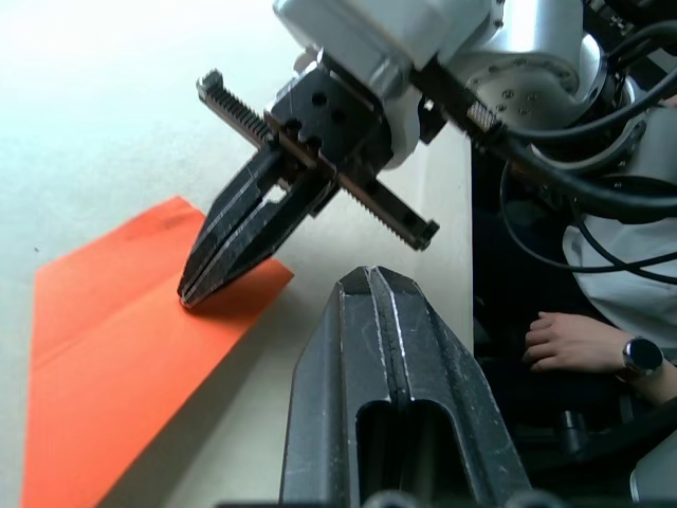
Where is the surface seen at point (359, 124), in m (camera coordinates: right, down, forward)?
(0.007, -0.046, 0.149)

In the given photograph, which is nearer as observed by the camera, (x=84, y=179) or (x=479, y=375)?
(x=479, y=375)

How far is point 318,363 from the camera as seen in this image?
6.6 centimetres

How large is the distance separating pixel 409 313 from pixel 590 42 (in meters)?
0.230

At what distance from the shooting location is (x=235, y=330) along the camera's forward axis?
0.520ft

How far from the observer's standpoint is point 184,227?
18.6 cm

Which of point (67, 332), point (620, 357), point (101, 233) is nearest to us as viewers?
point (67, 332)

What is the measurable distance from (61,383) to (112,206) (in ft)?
0.279

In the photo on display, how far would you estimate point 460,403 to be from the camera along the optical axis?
61mm

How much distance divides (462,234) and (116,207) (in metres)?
0.212

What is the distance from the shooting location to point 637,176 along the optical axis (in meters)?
0.226

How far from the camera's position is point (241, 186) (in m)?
0.152

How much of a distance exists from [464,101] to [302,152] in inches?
2.34

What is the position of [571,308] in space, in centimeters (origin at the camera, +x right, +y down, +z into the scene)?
(41.5, 10.0, 73.7)

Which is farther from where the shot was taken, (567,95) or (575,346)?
(575,346)

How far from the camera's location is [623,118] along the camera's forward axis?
0.173m

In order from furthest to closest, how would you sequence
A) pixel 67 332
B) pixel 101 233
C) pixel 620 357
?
pixel 620 357, pixel 101 233, pixel 67 332

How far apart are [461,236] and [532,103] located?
105 millimetres

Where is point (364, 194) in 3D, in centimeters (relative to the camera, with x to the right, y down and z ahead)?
(1.0, -2.2, 15.6)

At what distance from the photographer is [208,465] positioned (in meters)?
0.138

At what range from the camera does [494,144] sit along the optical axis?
0.148 metres

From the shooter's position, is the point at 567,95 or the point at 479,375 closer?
the point at 479,375

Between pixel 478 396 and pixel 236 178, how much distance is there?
122 millimetres
